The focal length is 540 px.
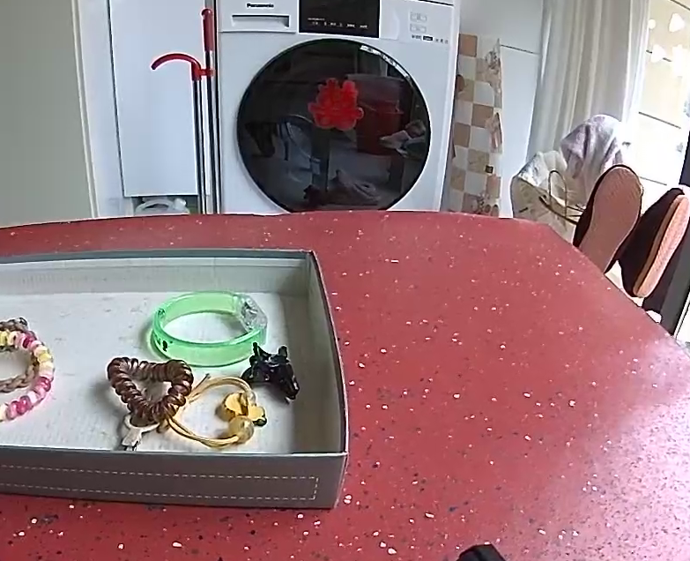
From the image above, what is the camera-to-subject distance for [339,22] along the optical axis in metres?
1.247

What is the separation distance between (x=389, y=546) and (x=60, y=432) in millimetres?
181

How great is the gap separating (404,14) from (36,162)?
936 millimetres

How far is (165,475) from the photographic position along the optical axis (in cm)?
21.3

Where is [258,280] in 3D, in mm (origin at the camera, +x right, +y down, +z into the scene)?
(-65, 0, 408)

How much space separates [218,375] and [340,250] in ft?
0.738

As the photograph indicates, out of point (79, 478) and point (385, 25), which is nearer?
point (79, 478)

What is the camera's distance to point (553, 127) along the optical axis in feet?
4.226

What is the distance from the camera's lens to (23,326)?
0.307 metres

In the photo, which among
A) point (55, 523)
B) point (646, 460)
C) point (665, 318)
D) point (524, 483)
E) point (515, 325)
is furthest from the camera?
point (665, 318)

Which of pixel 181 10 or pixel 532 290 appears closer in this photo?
pixel 532 290

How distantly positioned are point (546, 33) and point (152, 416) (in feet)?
5.429

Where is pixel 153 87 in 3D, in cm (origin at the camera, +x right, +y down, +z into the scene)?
(-45.5, -51.3, 127.2)

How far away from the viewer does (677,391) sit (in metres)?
0.369

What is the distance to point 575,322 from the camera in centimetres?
44.1

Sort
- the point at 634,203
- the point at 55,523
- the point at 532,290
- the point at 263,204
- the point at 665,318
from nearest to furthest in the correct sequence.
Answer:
the point at 55,523 < the point at 532,290 < the point at 634,203 < the point at 665,318 < the point at 263,204

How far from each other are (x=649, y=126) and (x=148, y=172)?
1727mm

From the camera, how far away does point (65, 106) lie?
3.188ft

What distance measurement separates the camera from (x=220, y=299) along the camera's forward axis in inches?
14.70

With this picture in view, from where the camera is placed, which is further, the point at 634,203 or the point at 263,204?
the point at 263,204

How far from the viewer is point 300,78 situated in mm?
1296

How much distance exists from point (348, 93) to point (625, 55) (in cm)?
70.1

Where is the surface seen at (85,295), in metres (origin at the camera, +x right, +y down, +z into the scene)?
(-0.199, 0.006, 0.386)
